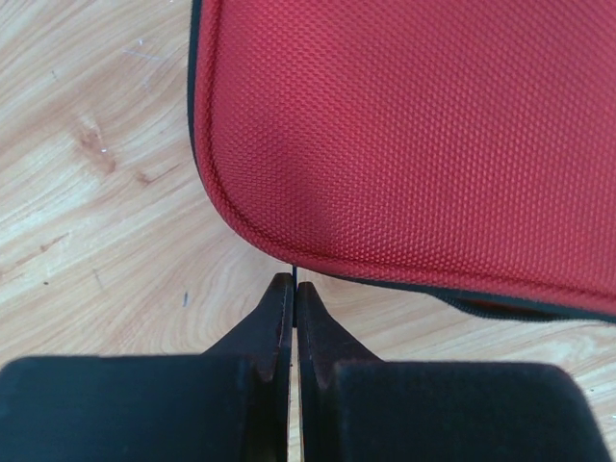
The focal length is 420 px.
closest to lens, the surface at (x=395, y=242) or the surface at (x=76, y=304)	the surface at (x=395, y=242)
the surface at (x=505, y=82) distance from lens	10.4cm
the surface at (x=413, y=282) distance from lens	11.2cm
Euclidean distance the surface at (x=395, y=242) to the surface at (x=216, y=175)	5.3cm
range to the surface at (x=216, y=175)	11.8cm
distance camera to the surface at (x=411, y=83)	10.7cm
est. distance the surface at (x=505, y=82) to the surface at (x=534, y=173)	2.4cm
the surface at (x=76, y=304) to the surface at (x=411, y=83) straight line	22.4cm
